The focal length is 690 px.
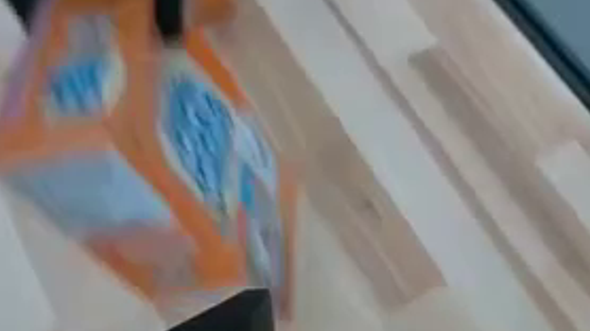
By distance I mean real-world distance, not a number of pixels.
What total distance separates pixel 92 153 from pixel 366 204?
20.9 cm

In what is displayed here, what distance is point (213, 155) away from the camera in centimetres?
23.4

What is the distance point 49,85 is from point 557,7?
1.55 m

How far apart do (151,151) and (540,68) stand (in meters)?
0.30

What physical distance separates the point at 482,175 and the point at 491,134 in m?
0.03

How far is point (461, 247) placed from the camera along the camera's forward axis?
1.187ft

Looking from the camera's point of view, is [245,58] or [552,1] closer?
[245,58]

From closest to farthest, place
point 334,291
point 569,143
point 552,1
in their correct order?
point 334,291 < point 569,143 < point 552,1

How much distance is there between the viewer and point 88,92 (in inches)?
7.79

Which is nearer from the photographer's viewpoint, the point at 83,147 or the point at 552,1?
the point at 83,147

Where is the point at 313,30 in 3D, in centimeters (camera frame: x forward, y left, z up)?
(44.1, -1.3, 8.4)

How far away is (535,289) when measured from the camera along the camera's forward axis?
0.35 meters

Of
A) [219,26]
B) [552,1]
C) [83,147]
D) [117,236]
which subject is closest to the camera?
[83,147]

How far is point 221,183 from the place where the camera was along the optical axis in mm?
237

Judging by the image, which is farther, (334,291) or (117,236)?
(334,291)

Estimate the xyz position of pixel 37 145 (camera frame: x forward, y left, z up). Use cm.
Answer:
(19.1, 6.5, 0.5)

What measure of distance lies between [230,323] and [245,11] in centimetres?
37.5

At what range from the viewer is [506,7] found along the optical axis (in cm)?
44.8

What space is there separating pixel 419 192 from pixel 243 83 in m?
0.12

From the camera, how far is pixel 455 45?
0.43 m

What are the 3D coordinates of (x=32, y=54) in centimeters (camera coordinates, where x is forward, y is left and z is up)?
(21.2, 7.3, 3.1)

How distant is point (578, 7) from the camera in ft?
5.08

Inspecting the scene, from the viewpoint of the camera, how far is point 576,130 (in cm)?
40.2
